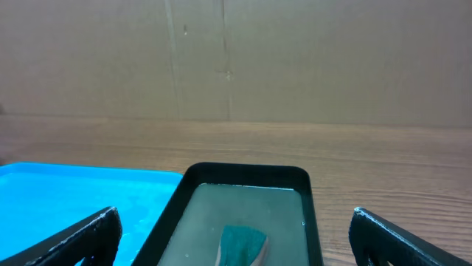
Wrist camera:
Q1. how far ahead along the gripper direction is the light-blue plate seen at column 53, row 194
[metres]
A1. 0.25 metres

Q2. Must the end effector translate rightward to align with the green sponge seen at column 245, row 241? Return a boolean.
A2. true

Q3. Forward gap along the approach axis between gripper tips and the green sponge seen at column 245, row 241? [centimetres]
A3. 12 centimetres

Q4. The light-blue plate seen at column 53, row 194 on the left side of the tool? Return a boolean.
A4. true

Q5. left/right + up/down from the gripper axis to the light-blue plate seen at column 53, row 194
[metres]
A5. left: 0.31 metres, down: 0.19 metres

